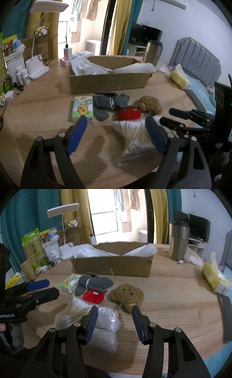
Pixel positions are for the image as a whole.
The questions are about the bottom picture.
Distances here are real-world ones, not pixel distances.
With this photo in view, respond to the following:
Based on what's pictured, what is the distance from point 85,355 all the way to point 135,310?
12.2 centimetres

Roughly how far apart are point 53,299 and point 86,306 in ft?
0.228

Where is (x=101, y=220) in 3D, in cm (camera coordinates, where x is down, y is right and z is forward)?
(-165.0, -34.2, 191.0)

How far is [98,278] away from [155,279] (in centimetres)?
15.9

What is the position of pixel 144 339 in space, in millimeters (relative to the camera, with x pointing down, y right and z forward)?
(47, 25, 63)

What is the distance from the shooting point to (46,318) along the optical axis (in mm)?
177

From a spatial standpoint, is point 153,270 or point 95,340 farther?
point 153,270

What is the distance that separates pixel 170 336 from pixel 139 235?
8.915 feet

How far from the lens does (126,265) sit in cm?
23.5

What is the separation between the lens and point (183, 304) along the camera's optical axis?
161mm

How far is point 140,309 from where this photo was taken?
17.6cm

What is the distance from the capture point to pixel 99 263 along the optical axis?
25.2cm

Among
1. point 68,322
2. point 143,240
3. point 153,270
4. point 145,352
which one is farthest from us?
point 143,240

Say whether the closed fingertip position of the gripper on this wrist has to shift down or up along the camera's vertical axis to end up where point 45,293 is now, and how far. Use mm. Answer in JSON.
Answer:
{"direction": "up", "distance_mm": 23}

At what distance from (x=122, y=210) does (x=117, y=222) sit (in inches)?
37.01

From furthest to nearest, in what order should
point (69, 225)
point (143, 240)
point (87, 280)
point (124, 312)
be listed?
point (143, 240)
point (69, 225)
point (87, 280)
point (124, 312)

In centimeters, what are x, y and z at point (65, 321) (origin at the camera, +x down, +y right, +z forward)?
(7.0, -9.4, 14.1)

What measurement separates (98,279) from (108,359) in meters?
0.186

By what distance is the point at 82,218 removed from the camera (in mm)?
506

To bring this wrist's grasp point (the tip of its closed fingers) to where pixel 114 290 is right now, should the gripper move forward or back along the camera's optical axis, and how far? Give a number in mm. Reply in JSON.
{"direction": "forward", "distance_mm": 64}

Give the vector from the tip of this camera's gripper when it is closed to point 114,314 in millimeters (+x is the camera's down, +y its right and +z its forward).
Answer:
(13, 0, 9)

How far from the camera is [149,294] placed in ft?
0.665

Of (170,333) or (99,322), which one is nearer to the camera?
(170,333)

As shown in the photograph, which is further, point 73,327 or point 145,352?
point 145,352

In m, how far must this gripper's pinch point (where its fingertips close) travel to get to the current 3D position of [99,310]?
0.027

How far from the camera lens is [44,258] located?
415 millimetres

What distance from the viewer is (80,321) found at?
85mm
